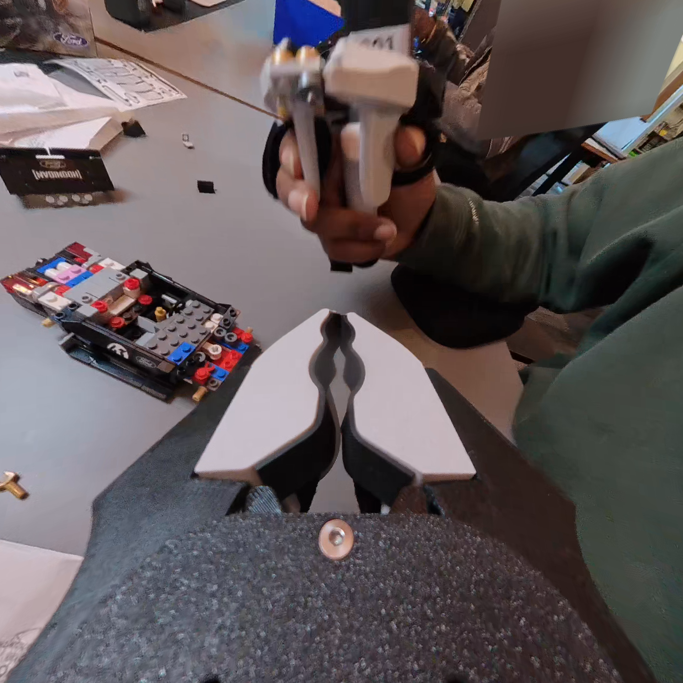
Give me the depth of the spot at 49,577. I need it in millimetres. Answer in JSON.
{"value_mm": 118}
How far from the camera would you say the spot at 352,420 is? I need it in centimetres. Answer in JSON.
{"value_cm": 7.6}
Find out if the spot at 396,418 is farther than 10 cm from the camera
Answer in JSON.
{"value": false}
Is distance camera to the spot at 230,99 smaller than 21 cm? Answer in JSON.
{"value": false}
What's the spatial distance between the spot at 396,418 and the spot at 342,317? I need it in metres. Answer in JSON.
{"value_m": 0.058}
